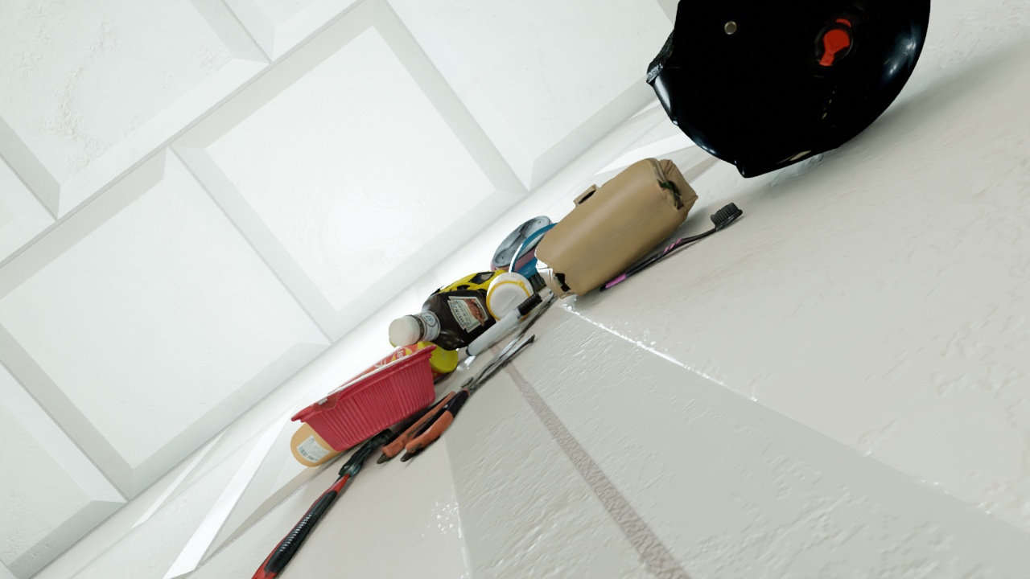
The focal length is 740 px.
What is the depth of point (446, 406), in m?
0.81
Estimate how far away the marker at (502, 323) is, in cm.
96.6
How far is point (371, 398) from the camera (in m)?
0.85
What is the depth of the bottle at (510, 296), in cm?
102.1
